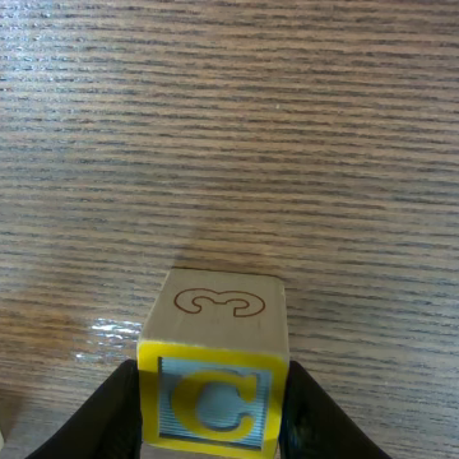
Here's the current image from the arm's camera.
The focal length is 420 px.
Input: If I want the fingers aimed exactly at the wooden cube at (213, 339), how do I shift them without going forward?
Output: 0.1 centimetres to the right, 1.7 centimetres up
